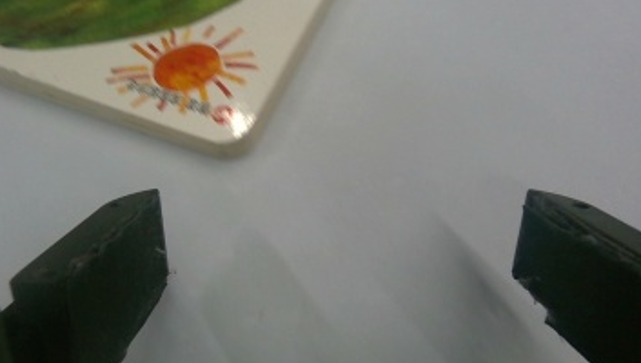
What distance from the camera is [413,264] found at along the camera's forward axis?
114mm

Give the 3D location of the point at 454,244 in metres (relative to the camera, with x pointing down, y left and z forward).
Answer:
(0.018, -0.039, 0.117)

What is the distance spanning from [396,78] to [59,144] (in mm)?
121

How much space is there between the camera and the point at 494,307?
10.9cm

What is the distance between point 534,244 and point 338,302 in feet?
0.17

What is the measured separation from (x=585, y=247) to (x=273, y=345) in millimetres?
74

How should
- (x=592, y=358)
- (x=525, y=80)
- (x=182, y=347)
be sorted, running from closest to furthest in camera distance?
1. (x=592, y=358)
2. (x=182, y=347)
3. (x=525, y=80)

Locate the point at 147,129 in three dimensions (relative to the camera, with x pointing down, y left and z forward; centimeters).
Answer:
(-1.8, 5.9, 13.2)

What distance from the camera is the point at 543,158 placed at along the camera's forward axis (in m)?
0.13

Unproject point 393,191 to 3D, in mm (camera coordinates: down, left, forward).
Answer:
(3, -23, 125)

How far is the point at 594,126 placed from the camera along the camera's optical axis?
5.41 inches

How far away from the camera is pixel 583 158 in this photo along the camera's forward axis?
0.13m

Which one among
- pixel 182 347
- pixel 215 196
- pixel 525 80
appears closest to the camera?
pixel 182 347

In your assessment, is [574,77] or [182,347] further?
[574,77]

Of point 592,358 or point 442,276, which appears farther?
point 442,276

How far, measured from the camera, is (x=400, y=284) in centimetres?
11.1

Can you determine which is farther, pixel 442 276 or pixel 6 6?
pixel 6 6

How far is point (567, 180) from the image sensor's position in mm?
128

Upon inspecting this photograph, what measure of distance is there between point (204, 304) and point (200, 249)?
0.02 m

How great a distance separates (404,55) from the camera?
15.1 centimetres

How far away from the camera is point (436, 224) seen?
0.12 m

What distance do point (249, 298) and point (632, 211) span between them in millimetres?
118

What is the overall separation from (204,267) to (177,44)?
8.4 cm
